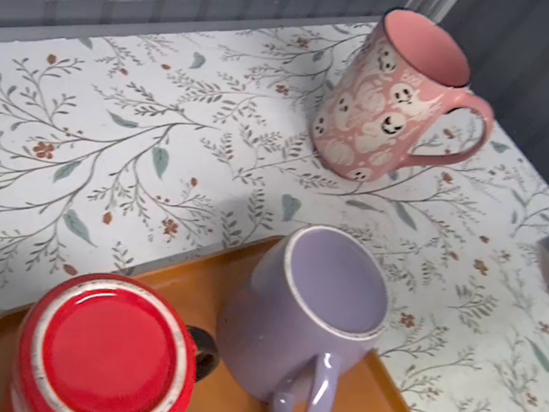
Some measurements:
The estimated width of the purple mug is 82 millimeters.
